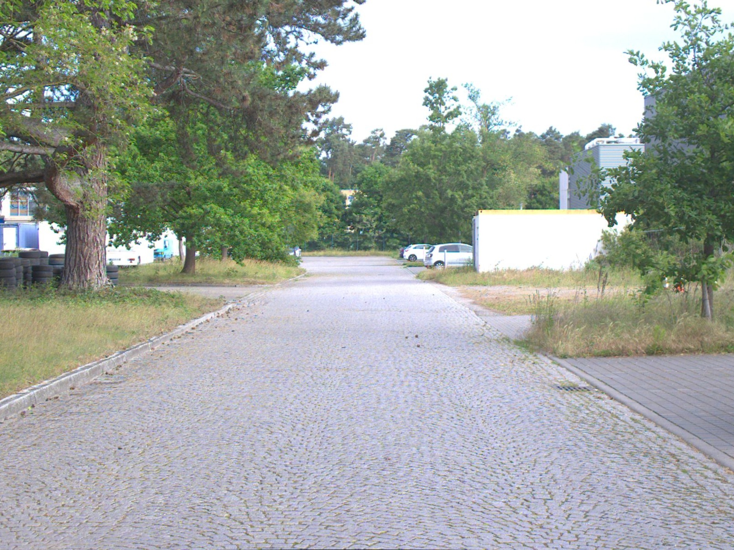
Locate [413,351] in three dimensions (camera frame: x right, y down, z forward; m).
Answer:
(0.68, 1.11, 23.07)

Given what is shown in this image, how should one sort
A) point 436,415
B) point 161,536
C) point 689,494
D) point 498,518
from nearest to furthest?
point 161,536
point 498,518
point 689,494
point 436,415

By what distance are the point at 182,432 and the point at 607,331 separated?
37.6 feet

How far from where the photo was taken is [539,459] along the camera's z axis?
11.6 metres

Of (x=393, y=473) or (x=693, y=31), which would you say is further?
(x=693, y=31)

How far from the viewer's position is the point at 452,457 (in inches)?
454

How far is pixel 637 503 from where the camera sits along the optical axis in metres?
9.71

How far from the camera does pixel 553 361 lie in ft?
73.0

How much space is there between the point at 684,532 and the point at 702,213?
47.8ft

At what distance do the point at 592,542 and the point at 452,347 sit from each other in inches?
625

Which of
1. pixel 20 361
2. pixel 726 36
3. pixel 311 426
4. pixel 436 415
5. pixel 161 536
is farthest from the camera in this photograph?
pixel 726 36

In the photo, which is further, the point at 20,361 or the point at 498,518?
the point at 20,361

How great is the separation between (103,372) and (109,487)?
30.8 feet

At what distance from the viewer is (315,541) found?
26.7 feet

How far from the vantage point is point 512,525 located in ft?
29.0

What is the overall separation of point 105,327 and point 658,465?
13.9 meters

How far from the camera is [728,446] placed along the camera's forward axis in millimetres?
12999

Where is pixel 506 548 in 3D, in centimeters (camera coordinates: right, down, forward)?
(71, 139, 803)

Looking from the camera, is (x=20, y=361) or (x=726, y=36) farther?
(x=726, y=36)

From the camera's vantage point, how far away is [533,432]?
13.3 m

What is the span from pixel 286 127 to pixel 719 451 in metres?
27.5

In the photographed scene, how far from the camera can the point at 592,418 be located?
47.8 feet

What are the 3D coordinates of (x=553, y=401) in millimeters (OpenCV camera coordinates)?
(1896, 1281, 15998)
